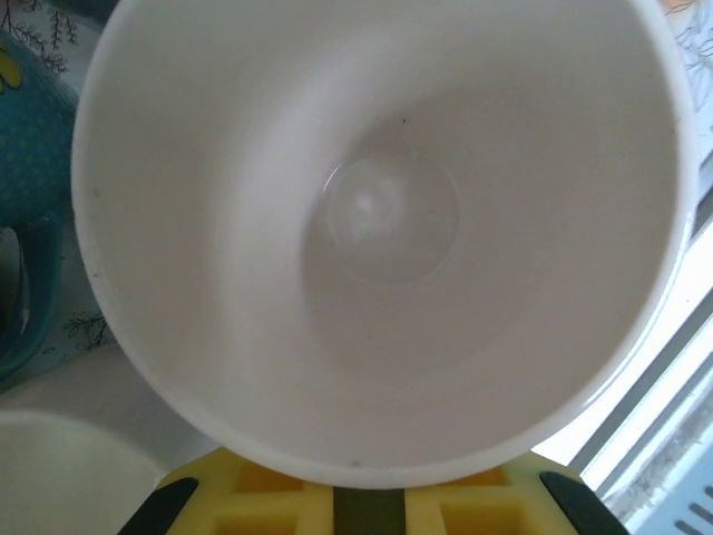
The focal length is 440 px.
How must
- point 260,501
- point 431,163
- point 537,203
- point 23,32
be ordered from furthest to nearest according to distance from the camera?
point 23,32 → point 431,163 → point 537,203 → point 260,501

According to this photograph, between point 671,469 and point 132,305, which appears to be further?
point 671,469

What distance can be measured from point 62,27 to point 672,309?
28.0 cm

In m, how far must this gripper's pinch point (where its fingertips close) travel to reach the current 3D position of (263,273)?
0.041

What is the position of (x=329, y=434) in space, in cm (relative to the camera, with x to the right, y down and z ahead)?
(-0.5, 2.5, 6.5)

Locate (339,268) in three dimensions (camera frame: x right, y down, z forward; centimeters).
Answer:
(-0.6, 0.0, 12.6)

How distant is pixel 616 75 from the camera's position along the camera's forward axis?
0.065m

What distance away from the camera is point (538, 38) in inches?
2.95

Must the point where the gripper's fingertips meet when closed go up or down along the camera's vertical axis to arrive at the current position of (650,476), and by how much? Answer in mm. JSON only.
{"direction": "down", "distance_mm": 64}

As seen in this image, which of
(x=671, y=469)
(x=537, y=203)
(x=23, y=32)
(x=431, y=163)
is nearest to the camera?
(x=537, y=203)

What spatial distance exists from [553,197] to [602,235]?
0.017 meters

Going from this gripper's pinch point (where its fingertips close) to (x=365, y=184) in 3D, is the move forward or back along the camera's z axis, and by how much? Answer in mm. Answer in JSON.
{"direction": "forward", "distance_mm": 35}

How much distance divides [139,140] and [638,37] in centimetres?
7.9

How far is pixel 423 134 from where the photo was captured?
11.7 cm

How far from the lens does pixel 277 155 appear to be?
108mm

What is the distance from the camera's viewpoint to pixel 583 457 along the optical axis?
199 mm

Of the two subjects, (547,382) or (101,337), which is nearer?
(547,382)

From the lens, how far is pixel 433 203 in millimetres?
125

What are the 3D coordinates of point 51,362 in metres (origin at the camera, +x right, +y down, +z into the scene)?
(-0.136, 0.042, 0.189)

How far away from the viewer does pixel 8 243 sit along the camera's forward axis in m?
0.179

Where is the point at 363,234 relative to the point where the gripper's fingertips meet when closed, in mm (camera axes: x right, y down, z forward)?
(-1, -44, 35)

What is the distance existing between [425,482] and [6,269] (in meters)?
0.203

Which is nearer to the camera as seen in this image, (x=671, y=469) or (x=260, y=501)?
(x=260, y=501)

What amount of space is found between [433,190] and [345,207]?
0.086ft

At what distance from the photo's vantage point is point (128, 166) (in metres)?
0.073

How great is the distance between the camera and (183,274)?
0.264ft
